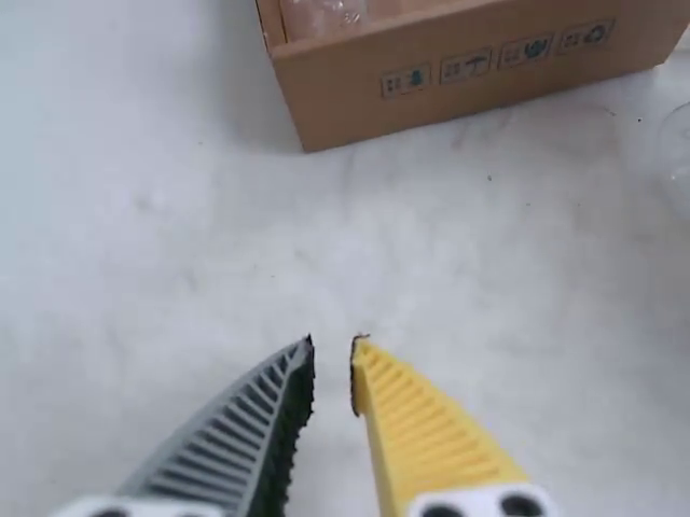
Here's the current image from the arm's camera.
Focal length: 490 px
Between the surface at (663, 86) and the surface at (447, 341), what's closest to the camera?
=> The surface at (447, 341).
Quick one: depth of the surface at (111, 247)? Report lengths in mm.
=> 197 millimetres.
What is the depth value of the surface at (305, 108)? Report lengths in mm.
=> 183 millimetres.
